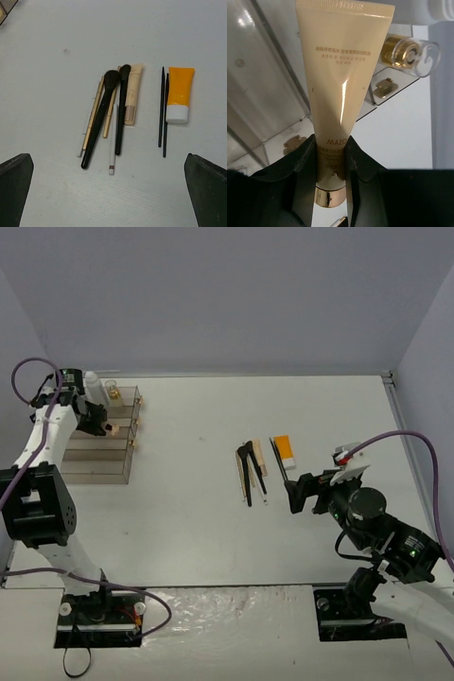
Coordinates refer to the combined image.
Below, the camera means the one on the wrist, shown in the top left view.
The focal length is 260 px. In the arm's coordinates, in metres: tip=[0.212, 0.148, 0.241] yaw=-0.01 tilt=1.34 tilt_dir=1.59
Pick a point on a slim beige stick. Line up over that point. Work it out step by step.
Slim beige stick: pixel (133, 92)
Spot straight below the gripper: (134, 216)
Gap right in the image: about 0.009 m
Gap up in the image: about 0.203 m
Image right, in the arm's axes = (cos(yaw), sin(yaw)) = (cos(-0.01), sin(-0.01)) = (1.000, -0.010)
Image up, in the arm's axes = (-sin(yaw), cos(yaw)) = (0.010, 1.000)
Move = gap right * image right + gap up * image up = 0.009 * (1.000, -0.010) + 0.203 * (0.010, 1.000) = (0.011, 0.203) m
Goal = tip + move = (0.212, 0.148) + (0.011, 0.203) = (0.223, 0.351) m
Length of the move = sqrt(0.011^2 + 0.203^2) = 0.203 m
Lined up to begin with (within 0.02 m)? 0.203 >= 0.02, so no
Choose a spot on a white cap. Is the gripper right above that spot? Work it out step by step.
White cap: pixel (177, 114)
Spot straight below the gripper: (134, 216)
Gap right in the image: about 0.077 m
Gap up in the image: about 0.153 m
Image right, in the arm's axes = (cos(yaw), sin(yaw)) = (cos(-0.01), sin(-0.01)) = (1.000, -0.010)
Image up, in the arm's axes = (-sin(yaw), cos(yaw)) = (0.010, 1.000)
Move = gap right * image right + gap up * image up = 0.077 * (1.000, -0.010) + 0.153 * (0.010, 1.000) = (0.079, 0.152) m
Goal = tip + move = (0.212, 0.148) + (0.079, 0.152) = (0.291, 0.300) m
Length of the move = sqrt(0.079^2 + 0.152^2) = 0.171 m
Lined up (within 0.02 m)? 0.171 >= 0.02, so no
